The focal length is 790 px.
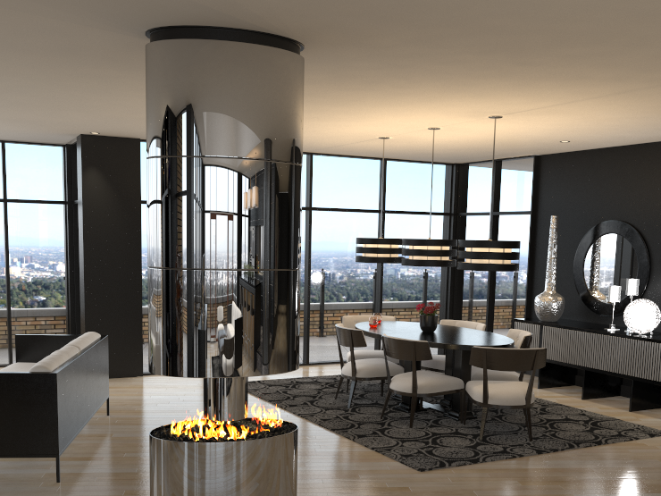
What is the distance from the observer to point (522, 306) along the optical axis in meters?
10.1

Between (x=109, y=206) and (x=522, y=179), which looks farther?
(x=522, y=179)

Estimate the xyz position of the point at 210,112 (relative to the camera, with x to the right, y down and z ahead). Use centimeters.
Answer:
(-63, -70, 425)

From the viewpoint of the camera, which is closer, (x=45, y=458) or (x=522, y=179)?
(x=45, y=458)

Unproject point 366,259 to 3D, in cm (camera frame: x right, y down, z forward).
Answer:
(38, 13, 840)

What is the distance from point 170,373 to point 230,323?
0.43 metres

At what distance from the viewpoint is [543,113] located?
6.78 meters

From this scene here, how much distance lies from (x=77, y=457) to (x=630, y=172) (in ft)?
20.9

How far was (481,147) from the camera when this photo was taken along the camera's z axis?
9265 mm

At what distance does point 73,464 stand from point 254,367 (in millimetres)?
2092

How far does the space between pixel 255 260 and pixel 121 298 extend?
5151mm

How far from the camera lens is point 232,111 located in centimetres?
428

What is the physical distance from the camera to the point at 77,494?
490cm

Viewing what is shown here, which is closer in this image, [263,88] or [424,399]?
[263,88]

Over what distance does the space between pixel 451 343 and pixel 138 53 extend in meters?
3.59

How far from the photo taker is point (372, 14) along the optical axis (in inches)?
157

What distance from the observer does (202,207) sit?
425 centimetres

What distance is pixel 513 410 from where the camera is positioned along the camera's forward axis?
7676 mm

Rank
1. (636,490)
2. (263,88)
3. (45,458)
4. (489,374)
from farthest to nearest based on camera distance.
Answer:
1. (489,374)
2. (45,458)
3. (636,490)
4. (263,88)

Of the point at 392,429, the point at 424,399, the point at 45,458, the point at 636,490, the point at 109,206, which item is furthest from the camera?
the point at 109,206

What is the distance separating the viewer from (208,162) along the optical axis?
4.25 metres

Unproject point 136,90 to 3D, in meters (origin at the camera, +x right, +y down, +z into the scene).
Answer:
(-1.47, -1.17, 6.15)

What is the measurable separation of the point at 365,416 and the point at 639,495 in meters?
2.73
